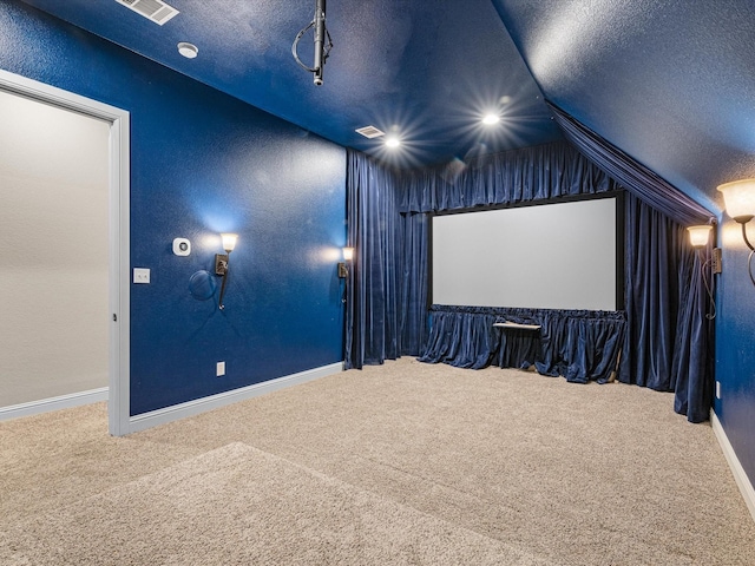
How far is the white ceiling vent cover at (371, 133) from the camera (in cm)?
455.9
